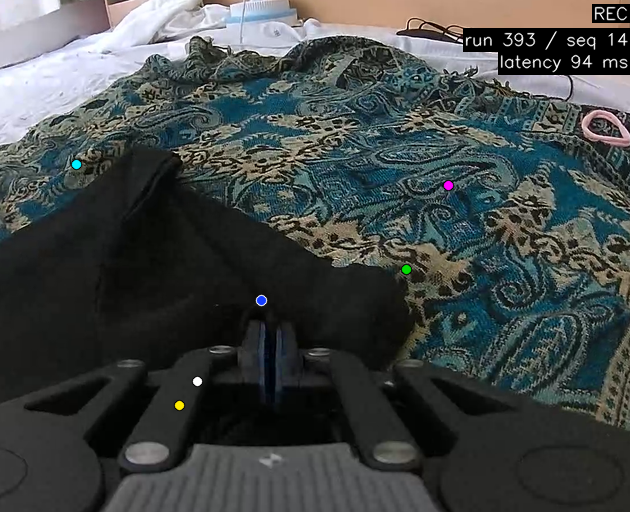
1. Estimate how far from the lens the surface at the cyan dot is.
approximately 283 millimetres
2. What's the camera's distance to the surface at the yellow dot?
approximately 70 millimetres
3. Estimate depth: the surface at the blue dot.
approximately 157 millimetres
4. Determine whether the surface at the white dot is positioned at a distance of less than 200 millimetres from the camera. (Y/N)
Y
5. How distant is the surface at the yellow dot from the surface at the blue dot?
approximately 87 millimetres
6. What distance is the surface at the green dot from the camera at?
approximately 181 millimetres
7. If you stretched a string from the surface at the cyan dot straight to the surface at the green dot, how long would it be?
approximately 255 millimetres
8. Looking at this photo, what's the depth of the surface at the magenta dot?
approximately 227 millimetres
